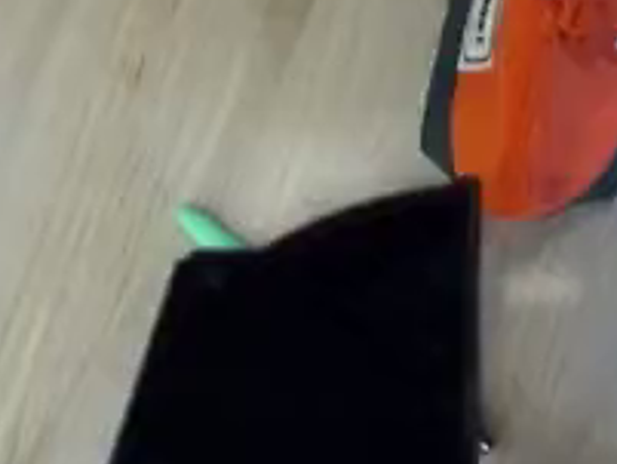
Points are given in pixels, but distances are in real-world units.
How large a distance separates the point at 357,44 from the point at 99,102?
0.103m

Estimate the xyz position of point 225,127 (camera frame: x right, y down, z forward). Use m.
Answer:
(-0.031, -0.041, 0.437)

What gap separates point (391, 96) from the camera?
0.424 metres

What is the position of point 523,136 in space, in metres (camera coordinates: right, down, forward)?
(0.067, -0.029, 0.341)

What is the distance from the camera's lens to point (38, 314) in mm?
449

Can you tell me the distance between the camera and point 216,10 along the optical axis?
1.446 feet

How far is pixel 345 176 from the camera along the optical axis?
1.398 feet

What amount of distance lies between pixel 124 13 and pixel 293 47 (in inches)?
2.72

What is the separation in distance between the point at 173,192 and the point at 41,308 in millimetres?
66

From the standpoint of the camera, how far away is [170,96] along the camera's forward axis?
443mm

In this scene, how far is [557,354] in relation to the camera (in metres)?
0.405

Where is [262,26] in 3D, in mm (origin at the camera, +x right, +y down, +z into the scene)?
(-17, -80, 436)

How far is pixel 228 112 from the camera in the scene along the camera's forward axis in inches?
17.22

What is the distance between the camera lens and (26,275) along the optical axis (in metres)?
0.451

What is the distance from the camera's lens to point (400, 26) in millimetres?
424
